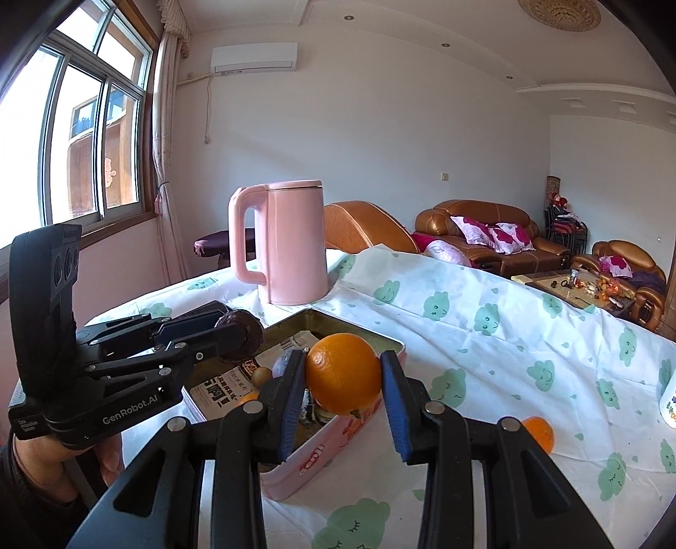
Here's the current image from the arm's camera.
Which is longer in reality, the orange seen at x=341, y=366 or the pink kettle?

pink kettle

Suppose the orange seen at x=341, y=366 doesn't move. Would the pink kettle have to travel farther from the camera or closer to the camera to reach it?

closer

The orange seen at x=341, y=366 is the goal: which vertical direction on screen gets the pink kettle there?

down

